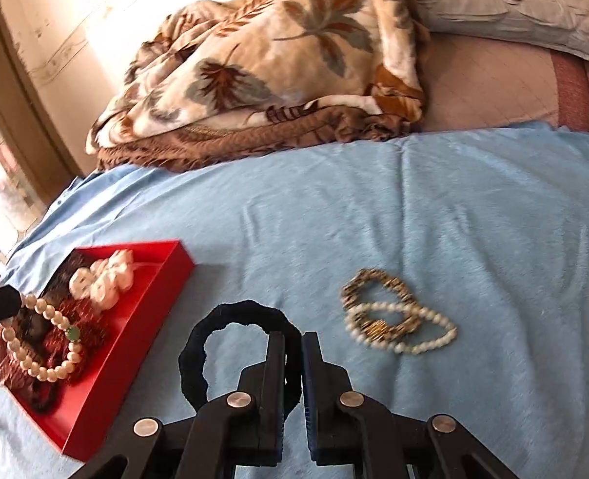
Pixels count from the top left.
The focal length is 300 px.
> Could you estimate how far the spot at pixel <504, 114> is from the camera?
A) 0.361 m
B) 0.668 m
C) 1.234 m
A
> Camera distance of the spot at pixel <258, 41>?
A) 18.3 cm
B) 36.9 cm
B
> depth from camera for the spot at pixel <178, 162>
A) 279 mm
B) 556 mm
B
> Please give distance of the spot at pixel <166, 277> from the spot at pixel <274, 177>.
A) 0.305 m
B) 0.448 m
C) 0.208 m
C
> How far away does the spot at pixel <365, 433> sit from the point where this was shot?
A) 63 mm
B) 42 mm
A
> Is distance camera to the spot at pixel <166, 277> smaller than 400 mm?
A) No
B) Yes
B
